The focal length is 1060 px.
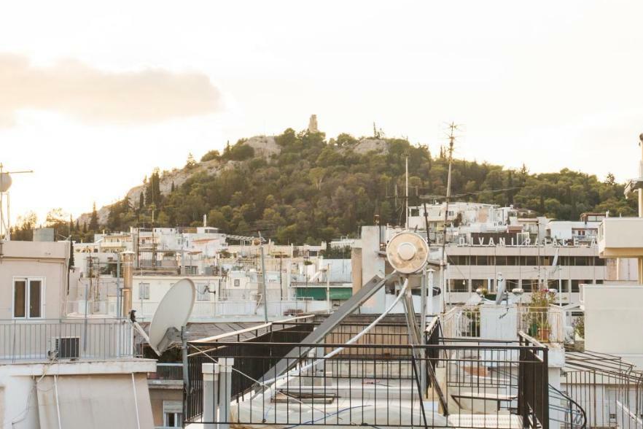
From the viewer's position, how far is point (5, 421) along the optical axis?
938 inches

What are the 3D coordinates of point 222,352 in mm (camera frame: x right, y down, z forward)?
(-895, 1245, 9655)

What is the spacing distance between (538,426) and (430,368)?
5.60ft

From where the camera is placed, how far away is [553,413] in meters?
12.3

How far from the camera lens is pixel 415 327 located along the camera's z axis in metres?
12.7

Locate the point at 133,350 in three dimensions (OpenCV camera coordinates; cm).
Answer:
(-463, 335, 2633)

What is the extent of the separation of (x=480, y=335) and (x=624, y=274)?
181ft

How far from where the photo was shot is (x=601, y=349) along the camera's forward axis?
3283 centimetres

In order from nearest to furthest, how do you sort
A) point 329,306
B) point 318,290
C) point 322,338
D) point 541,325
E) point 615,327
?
1. point 322,338
2. point 541,325
3. point 615,327
4. point 329,306
5. point 318,290

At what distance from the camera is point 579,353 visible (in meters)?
15.8

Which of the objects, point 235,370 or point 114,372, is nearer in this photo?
point 235,370

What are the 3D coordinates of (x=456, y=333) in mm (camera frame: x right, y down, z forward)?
(3152, 2774, 24839)

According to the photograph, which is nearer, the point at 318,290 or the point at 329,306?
the point at 329,306

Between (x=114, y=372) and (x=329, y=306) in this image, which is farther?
(x=329, y=306)

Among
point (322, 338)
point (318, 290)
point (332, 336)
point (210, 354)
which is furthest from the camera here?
point (318, 290)

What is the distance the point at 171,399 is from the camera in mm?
32056

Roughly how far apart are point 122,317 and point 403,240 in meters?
16.3

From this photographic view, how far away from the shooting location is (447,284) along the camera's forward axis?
57396 millimetres

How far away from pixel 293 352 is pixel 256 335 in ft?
4.15

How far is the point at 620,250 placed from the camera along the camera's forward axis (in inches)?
1418

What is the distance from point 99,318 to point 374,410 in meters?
18.6

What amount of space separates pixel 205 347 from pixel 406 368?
6049mm

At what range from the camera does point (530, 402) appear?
10355mm
